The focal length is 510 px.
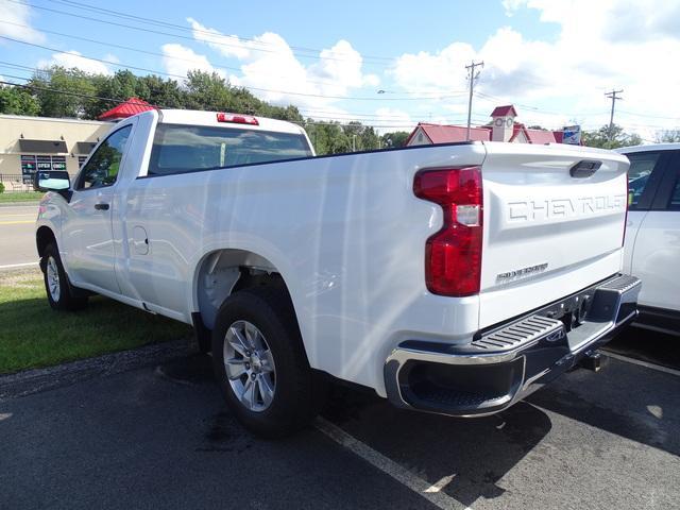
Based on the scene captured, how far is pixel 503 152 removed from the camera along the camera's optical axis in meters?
2.20

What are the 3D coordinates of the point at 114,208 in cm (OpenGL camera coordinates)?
(-187, 38, -425)

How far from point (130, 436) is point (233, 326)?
934 mm

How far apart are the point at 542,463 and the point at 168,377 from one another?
111 inches

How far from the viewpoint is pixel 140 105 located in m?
45.2

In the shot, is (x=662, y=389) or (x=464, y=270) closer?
(x=464, y=270)

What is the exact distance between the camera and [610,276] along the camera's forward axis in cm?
340

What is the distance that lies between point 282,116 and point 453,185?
3191 inches

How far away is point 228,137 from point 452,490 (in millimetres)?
3474

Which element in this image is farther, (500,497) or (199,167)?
(199,167)

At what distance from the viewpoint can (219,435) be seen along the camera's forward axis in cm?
322

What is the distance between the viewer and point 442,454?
117 inches

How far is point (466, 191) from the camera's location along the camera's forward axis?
211cm

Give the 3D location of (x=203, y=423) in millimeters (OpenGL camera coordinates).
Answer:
(-896, -1105, -3375)

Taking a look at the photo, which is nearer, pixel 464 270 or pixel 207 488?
pixel 464 270

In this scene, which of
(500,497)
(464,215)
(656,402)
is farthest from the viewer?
(656,402)

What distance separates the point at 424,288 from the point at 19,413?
3.05m

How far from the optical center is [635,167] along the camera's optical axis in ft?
15.4

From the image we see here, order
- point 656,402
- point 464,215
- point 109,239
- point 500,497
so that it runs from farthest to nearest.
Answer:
point 109,239 > point 656,402 > point 500,497 > point 464,215

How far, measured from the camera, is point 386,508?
2.50 metres

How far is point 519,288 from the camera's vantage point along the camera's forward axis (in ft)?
7.95

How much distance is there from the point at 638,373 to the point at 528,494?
2185mm

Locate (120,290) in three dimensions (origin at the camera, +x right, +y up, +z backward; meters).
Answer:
(-1.92, -0.31, -4.49)
